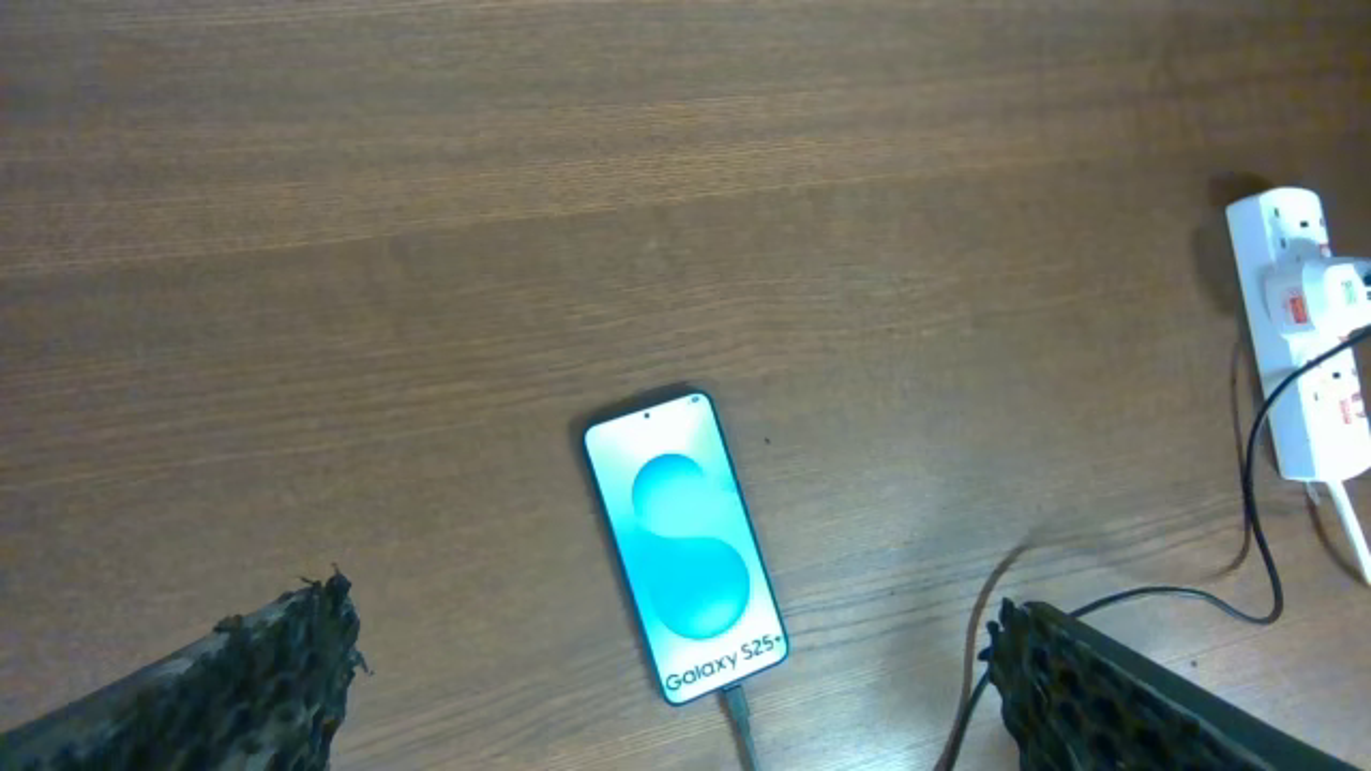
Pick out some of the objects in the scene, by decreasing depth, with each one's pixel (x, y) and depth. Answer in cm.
white power strip: [1301, 298], 45.5 cm
white plug adapter: [1324, 298], 45.0 cm
black cable: [735, 701], 38.3 cm
smartphone: [688, 551], 37.5 cm

